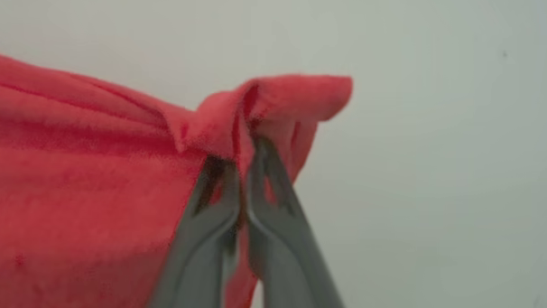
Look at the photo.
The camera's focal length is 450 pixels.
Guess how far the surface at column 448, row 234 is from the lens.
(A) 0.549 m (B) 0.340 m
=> (B)
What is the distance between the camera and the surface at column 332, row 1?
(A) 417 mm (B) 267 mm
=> (B)
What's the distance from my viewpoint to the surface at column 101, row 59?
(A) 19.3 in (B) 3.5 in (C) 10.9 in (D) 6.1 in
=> (C)
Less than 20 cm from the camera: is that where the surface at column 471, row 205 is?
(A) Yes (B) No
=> (B)
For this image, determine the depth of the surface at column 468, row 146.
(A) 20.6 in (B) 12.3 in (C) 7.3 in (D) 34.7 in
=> (B)
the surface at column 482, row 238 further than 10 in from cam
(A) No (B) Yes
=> (B)
